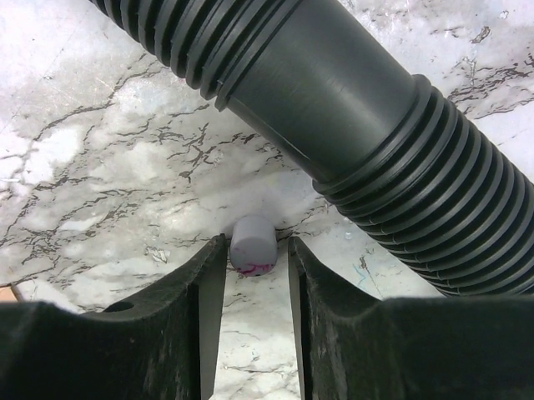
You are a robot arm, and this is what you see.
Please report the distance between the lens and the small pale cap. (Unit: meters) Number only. 0.135
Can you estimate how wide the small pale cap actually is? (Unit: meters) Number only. 0.019
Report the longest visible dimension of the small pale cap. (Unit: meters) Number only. 0.028
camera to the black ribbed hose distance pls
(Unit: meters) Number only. 0.080
